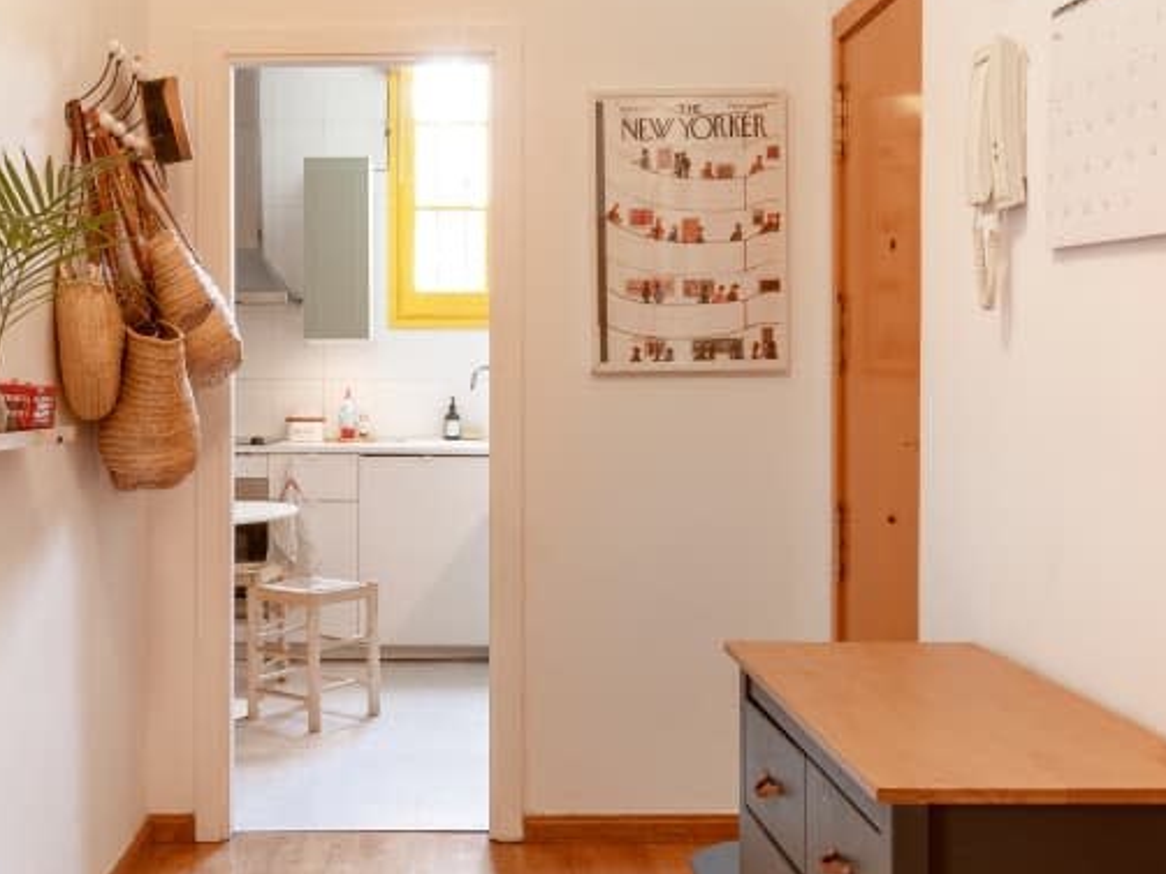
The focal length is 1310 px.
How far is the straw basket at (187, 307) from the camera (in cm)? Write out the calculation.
Opposite edges: (154, 231), (228, 377)
Actual size ≈ 38.2 cm
Apparent size = √((228 - 154)² + (377 - 231)²) = 164 px
Distance from the camera = focal length × actual size / apparent size = 1310 × 38.2 / 164 = 305.1 cm
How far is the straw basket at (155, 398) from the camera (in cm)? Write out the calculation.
Opposite edges: (149, 331), (148, 490)
Actual size ≈ 35.3 cm
Apparent size = √((149 - 148)² + (490 - 331)²) = 159 px
Distance from the camera = focal length × actual size / apparent size = 1310 × 35.3 / 159 = 290.8 cm
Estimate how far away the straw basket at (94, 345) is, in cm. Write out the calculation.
Opposite edges: (89, 267), (89, 424)
Actual size ≈ 32.7 cm
Apparent size = 424 - 267 = 157 px
Distance from the camera = focal length × actual size / apparent size = 1310 × 32.7 / 157 = 272.8 cm
